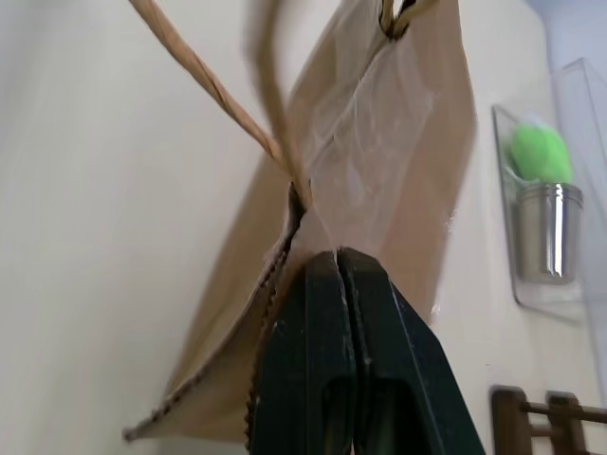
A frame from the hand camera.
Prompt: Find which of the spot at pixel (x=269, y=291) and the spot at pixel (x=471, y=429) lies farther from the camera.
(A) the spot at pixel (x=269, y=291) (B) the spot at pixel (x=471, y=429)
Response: (A) the spot at pixel (x=269, y=291)

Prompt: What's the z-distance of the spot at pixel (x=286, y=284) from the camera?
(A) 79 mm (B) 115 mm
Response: (A) 79 mm

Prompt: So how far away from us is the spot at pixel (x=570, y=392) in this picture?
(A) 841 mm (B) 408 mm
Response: (B) 408 mm

